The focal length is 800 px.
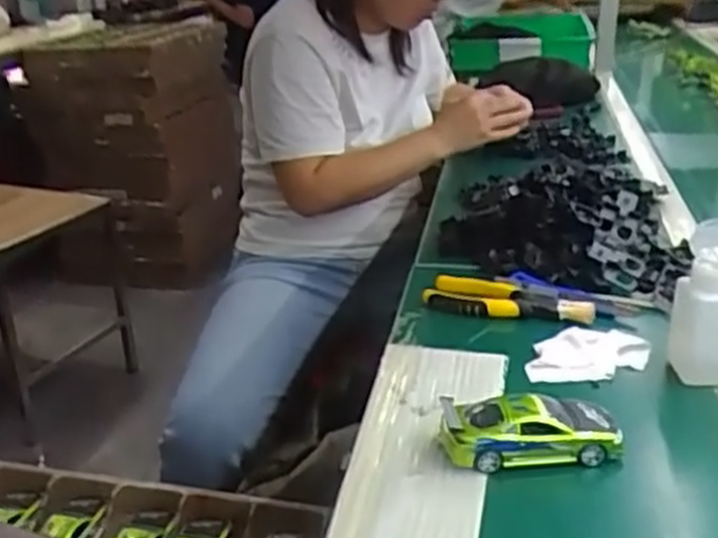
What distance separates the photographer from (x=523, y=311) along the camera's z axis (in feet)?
2.675

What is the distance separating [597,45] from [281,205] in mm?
1014

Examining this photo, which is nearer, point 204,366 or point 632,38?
point 204,366

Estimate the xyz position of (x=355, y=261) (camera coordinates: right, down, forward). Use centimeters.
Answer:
(-0.6, -1.3, 134.3)

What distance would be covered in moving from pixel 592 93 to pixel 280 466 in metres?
1.041

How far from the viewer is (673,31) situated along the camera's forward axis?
246.3cm

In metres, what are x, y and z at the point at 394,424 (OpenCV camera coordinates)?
(0.029, 0.128, 0.661)

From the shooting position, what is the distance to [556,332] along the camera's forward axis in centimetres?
76.8

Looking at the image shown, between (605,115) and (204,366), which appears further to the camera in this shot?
(605,115)

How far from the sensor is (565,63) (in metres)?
1.704

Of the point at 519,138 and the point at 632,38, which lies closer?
the point at 519,138

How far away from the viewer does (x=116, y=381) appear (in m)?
2.145

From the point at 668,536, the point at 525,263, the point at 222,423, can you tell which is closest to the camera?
the point at 668,536

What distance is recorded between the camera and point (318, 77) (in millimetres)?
1276

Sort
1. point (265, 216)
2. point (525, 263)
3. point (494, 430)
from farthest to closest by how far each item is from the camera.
point (265, 216)
point (525, 263)
point (494, 430)

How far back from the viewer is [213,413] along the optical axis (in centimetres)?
110.8

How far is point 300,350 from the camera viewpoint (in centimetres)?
131.6

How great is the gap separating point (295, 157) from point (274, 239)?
16.7cm

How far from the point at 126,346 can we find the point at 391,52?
1.171 m

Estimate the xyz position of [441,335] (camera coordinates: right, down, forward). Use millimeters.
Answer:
(80, 66, 794)

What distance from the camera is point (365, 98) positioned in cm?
146.1

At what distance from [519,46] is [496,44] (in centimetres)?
7.3

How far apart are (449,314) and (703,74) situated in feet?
4.204
